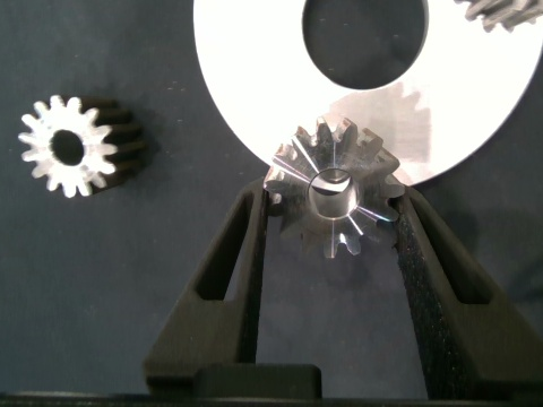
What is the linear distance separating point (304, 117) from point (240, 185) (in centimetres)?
4.5

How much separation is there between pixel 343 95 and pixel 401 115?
0.086 ft

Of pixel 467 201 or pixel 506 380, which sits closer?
pixel 506 380

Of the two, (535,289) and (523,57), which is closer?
(523,57)

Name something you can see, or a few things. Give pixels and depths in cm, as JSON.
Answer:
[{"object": "planetary gear", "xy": [332, 189], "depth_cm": 11.2}]

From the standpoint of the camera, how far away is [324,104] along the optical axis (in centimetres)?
15.6

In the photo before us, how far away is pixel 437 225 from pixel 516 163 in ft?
0.30

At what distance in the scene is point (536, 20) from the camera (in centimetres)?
13.7

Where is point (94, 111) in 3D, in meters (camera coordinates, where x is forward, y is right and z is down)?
(0.153, -0.071, -0.037)

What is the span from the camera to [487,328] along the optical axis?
6.8cm

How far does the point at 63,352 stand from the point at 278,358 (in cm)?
12.4

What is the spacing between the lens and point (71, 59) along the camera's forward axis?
17.4 cm

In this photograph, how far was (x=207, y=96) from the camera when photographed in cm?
16.9

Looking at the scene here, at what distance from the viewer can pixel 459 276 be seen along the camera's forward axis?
3.38 inches

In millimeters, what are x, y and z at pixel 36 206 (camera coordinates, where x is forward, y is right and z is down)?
(197, -120, 1)

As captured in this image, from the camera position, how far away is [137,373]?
21.5 centimetres

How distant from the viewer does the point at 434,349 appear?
8.0cm

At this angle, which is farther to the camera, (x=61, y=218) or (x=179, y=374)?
(x=61, y=218)
